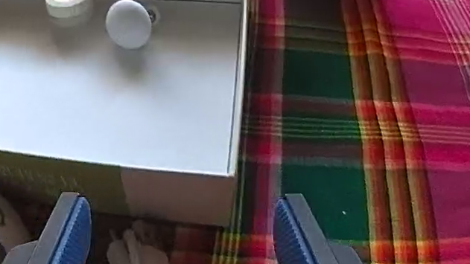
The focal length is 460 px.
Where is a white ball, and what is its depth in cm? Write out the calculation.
Position in the image: (127, 24)
Edge pixels: (120, 49), (135, 0)
Span in pixels = √((135 − 120)² + (49 − 0)²) = 51 px
Actual span ≈ 2.6 cm
Distance = focal length × actual span ÷ span in pixels = 460 × 2.6 ÷ 51 = 23.5 cm
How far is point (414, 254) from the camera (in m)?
0.154
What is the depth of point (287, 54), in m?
0.238
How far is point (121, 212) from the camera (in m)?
0.170
